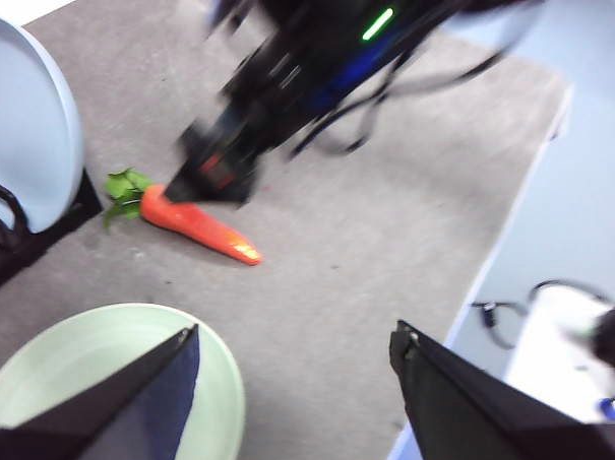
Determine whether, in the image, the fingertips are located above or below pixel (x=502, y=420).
Above.
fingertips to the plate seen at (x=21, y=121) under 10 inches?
No.
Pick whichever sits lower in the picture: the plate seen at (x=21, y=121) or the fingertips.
The fingertips.
